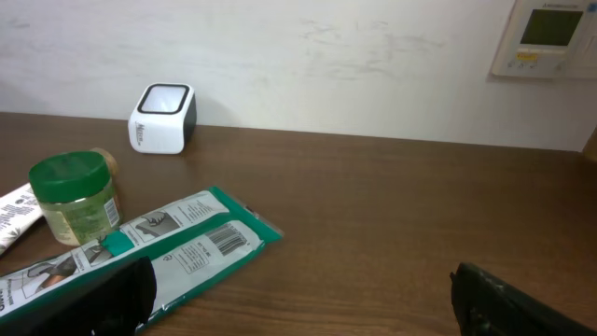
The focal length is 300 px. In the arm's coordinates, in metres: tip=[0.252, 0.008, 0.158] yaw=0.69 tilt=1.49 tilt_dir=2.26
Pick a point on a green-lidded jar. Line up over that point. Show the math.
Green-lidded jar: pixel (69, 177)
Where the gripper would land: below the image
Error right in the image ≈ -0.215 m
Error up in the image ≈ 0.176 m
Image right, in the arm's axes = (cos(yaw), sin(yaw)) = (cos(0.69), sin(0.69)) = (0.771, 0.637)
Image up, in the arm's axes = (-sin(yaw), cos(yaw)) = (-0.637, 0.771)
Move = error right × image right + error up × image up = -0.215 × (0.771, 0.637) + 0.176 × (-0.637, 0.771) = (-0.278, -0.001) m
New position = tip + move = (0.252, 0.008) + (-0.278, -0.001) = (-0.026, 0.007) m
Length of the move = √((-0.278)² + (-0.001)²) = 0.278 m
Lined up already (within 0.02 m)? 0.278 ≥ 0.02, so no
